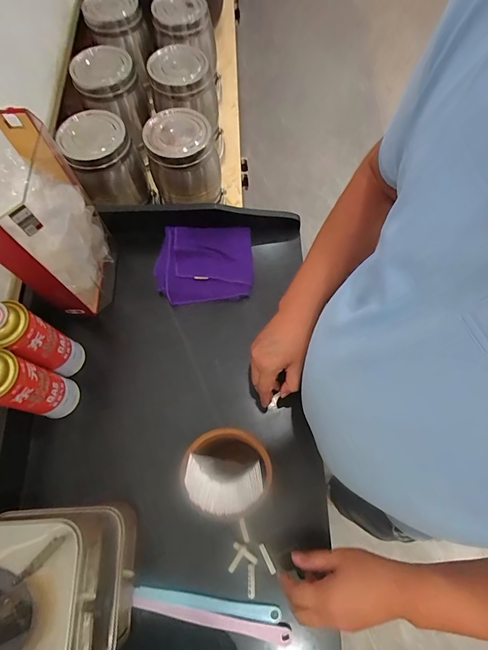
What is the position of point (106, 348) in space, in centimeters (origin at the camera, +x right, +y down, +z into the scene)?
(-24.8, 4.5, 62.6)

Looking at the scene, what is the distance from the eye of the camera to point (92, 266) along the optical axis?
0.583 metres

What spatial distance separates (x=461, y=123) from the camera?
0.676ft

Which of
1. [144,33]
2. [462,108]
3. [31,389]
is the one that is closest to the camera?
[462,108]

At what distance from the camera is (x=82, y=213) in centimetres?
56.1

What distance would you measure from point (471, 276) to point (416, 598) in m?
0.345

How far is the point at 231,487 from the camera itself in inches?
13.96

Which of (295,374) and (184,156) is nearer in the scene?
(295,374)

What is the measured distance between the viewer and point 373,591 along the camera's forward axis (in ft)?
1.122

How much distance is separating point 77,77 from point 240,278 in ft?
1.854

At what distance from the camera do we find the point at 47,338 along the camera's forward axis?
498 mm

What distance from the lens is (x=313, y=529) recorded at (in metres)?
0.491

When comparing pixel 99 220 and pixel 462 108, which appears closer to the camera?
pixel 462 108

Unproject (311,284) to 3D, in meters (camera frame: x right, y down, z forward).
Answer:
(0.097, -0.057, 0.476)

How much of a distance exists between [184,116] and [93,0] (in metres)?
0.436

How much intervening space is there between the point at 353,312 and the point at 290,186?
1.850m

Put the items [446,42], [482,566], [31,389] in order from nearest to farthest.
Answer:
[446,42] < [482,566] < [31,389]

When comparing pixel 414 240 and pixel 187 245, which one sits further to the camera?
pixel 187 245

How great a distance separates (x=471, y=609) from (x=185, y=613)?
0.355m

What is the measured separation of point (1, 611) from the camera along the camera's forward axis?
375 millimetres

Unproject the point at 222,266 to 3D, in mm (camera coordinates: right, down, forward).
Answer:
(-39, -108, 642)

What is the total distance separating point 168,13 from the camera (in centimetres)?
85.9
